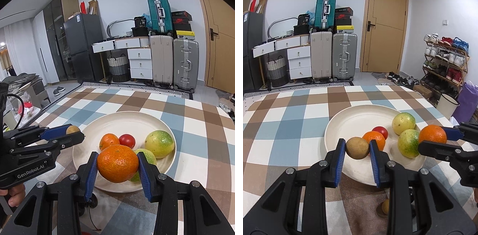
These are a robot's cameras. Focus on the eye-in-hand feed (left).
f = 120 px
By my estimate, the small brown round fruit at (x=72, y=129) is 20.8 centimeters from the camera.
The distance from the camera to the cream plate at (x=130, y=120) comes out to 30.8 centimeters.
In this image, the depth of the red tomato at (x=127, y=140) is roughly 22.5 centimeters.
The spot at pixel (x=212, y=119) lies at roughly 27.9 centimeters from the camera.
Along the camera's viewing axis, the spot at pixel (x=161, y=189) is 6.4 centimeters out.
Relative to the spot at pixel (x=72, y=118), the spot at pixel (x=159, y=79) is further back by 170.9 centimeters.
